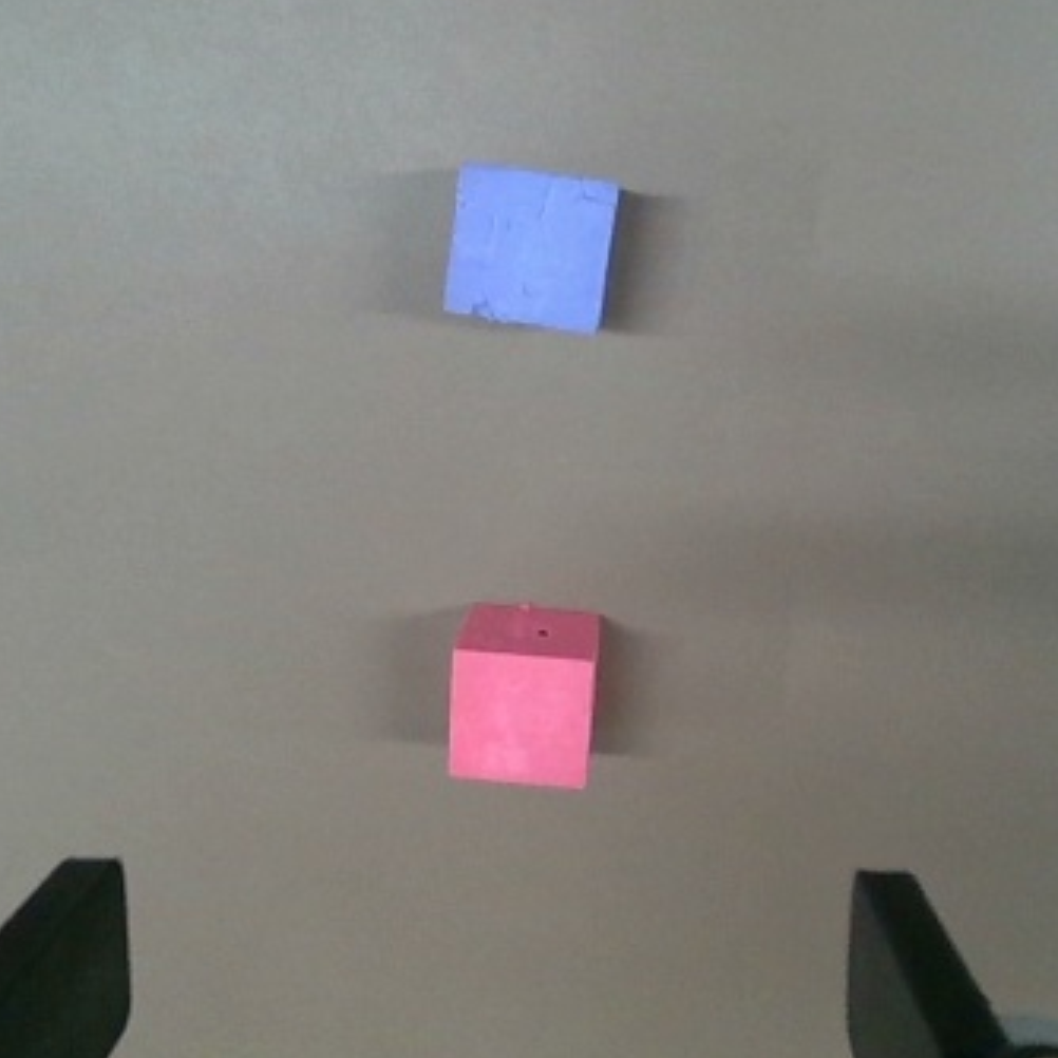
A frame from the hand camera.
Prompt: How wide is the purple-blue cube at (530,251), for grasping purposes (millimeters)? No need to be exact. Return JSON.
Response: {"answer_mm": 65}

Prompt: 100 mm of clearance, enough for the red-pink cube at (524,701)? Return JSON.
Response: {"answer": true}

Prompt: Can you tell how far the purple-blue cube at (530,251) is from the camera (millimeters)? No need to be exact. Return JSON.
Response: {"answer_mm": 478}

